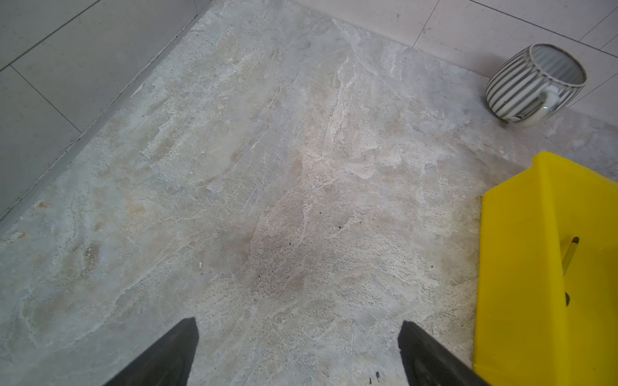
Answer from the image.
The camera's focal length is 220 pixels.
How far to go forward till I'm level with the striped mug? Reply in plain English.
The axial distance from the jaws to the striped mug is 24.4 centimetres.
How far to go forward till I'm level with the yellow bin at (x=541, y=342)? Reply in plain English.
The axial distance from the jaws to the yellow bin is 3.1 centimetres.
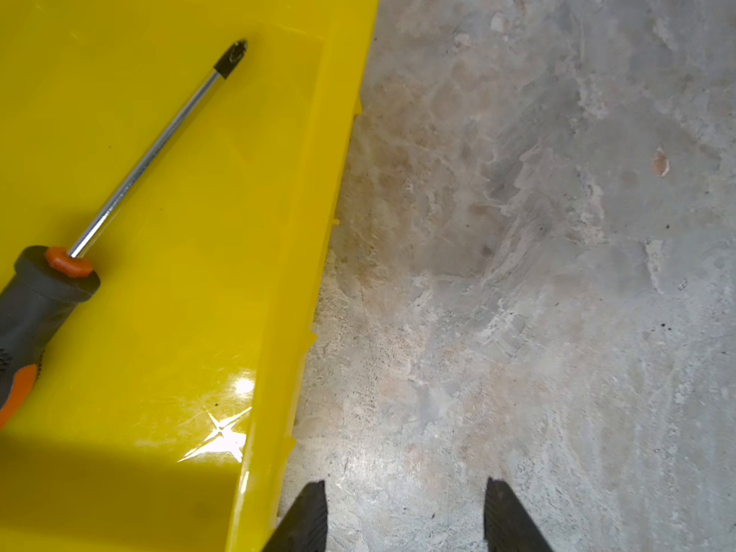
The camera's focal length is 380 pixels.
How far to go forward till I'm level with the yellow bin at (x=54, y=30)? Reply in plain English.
The axial distance from the jaws to the yellow bin is 10.5 centimetres.
